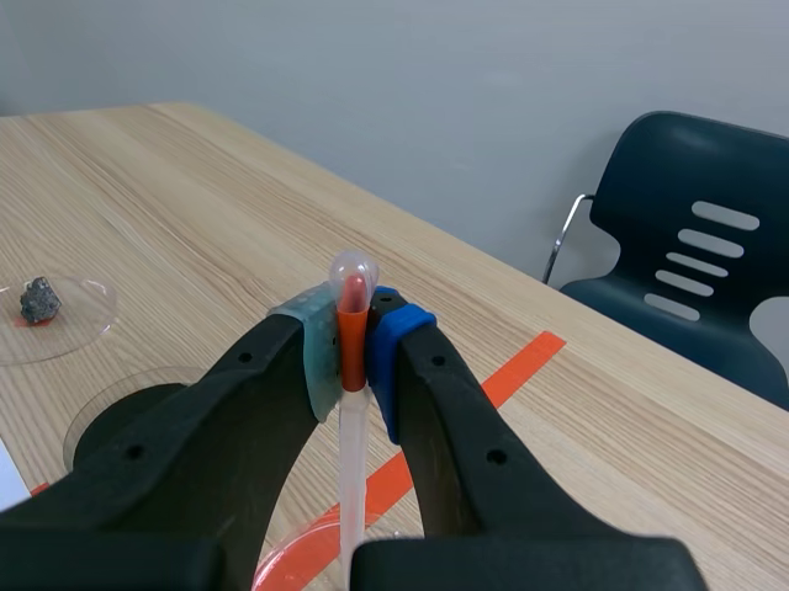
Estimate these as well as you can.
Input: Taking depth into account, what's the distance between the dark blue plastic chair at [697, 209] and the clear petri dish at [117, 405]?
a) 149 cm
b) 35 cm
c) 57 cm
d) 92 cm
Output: d) 92 cm
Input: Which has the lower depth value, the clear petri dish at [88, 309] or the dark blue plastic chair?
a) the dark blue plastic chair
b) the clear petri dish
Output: b) the clear petri dish
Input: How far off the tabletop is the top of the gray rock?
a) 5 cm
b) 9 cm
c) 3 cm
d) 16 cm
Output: c) 3 cm
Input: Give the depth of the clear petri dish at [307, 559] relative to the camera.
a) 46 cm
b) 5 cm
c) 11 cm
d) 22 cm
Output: d) 22 cm
